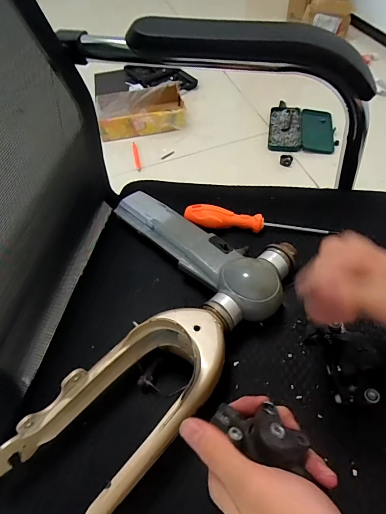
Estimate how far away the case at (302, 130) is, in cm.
128.0
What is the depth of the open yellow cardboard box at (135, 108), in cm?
133.5
